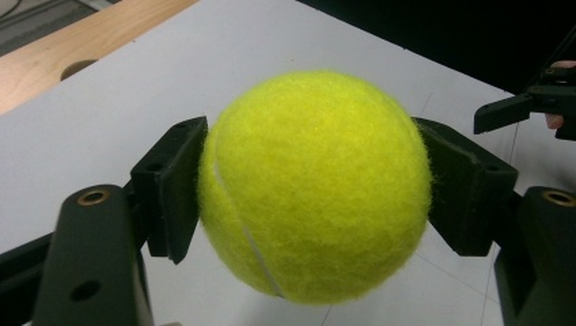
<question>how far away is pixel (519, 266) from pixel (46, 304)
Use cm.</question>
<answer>Straight line: 9.7 cm.</answer>
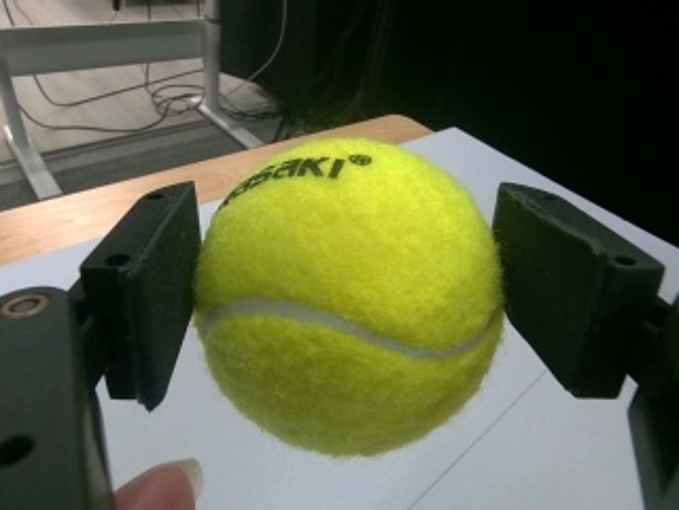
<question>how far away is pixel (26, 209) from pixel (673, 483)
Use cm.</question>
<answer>Straight line: 48.9 cm.</answer>
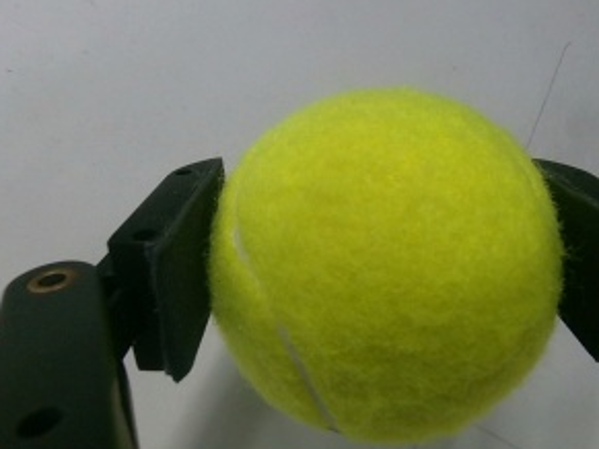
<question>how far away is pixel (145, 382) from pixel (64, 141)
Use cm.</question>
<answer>Straight line: 8.9 cm.</answer>
